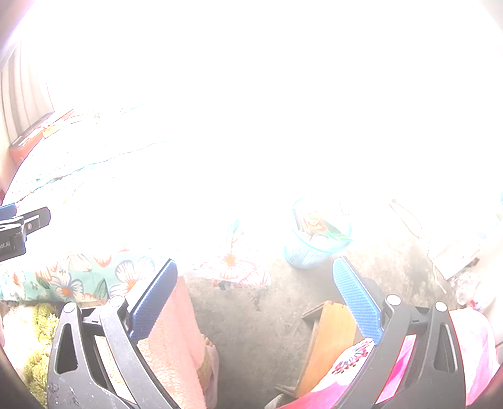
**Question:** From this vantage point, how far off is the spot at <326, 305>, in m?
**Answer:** Roughly 0.455 meters from the viewpoint.

